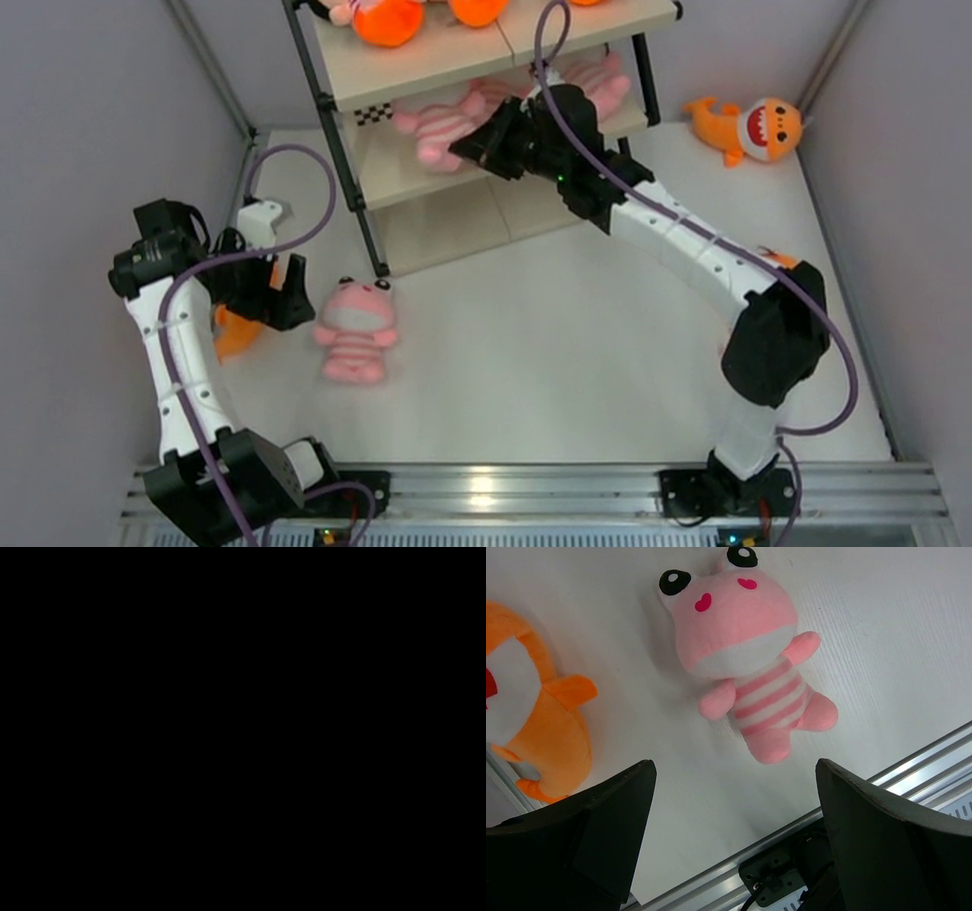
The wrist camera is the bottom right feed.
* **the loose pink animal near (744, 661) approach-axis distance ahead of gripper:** 4.9 inches
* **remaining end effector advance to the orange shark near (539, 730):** 2.9 inches
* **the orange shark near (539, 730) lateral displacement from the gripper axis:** Left by 6.4 inches
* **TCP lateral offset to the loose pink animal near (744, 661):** Right by 0.3 inches
